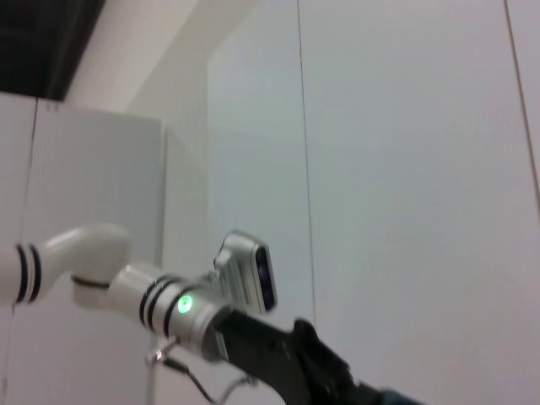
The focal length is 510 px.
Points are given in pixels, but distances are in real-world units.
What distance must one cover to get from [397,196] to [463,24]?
0.666 feet

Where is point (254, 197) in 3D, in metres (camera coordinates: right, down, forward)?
(-0.039, -0.012, 0.929)

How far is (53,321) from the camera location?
123.0cm

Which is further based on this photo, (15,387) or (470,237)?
(15,387)

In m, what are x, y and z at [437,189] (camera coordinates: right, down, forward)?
(0.180, -0.017, 0.571)

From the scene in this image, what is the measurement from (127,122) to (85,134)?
114 millimetres

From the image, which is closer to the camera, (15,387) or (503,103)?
(503,103)

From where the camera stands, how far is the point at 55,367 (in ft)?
3.961

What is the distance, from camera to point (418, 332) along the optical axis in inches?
22.52

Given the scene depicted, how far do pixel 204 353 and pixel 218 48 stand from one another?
86.7cm

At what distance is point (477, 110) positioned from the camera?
53.2 centimetres

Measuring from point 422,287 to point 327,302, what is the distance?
0.575 feet

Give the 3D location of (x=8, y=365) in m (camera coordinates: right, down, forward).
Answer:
(-0.609, 0.369, 1.178)

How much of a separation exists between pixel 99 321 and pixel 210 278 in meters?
0.910

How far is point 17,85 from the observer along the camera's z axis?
4.072m

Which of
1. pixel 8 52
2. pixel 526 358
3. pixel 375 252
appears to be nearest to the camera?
pixel 526 358

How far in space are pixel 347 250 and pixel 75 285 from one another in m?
0.352

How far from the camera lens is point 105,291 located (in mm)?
482

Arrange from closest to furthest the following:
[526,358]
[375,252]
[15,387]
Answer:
[526,358]
[375,252]
[15,387]

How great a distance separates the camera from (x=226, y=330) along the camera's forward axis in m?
0.403

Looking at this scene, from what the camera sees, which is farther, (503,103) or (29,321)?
(29,321)

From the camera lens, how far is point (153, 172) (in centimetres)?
140.4

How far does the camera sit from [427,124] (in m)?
0.590
